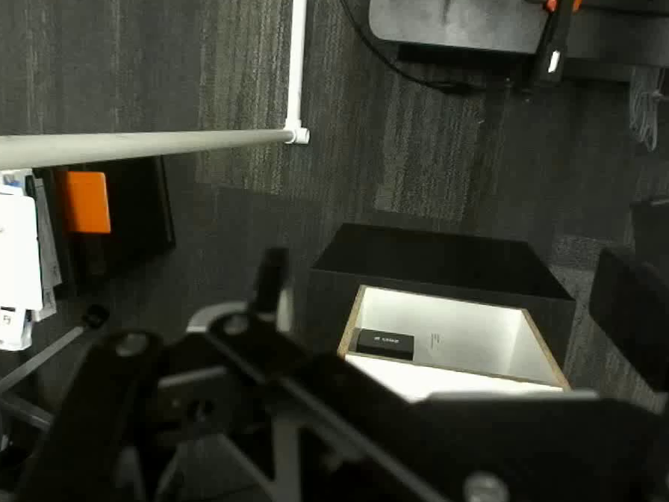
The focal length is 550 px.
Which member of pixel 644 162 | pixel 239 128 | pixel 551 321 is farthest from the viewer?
pixel 239 128

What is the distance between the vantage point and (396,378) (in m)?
0.714

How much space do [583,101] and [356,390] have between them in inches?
53.76

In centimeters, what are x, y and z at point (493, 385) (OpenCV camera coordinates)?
(20.2, 17.0, 69.0)

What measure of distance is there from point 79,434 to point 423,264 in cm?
103.4

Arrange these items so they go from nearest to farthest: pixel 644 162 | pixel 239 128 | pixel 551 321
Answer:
pixel 551 321, pixel 644 162, pixel 239 128

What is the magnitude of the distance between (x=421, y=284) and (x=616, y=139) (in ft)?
2.192

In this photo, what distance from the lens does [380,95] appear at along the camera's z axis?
135.4 centimetres

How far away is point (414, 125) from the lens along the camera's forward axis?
4.441 feet

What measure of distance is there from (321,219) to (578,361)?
0.777m

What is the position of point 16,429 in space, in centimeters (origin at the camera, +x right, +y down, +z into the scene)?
(-100.8, 56.9, 177.6)

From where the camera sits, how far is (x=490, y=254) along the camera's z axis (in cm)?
122.0

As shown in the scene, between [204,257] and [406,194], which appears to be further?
[204,257]

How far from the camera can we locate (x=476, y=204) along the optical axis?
1368 mm

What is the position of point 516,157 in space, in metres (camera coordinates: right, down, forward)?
(0.444, -0.227, 1.323)

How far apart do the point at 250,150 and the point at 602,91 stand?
0.875m

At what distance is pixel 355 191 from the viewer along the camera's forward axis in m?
1.424

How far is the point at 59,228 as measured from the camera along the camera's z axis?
1.112m

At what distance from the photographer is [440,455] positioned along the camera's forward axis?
70mm

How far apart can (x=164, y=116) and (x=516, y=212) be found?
944 mm

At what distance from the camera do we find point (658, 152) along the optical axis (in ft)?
4.121

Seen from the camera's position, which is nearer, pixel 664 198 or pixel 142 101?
pixel 664 198
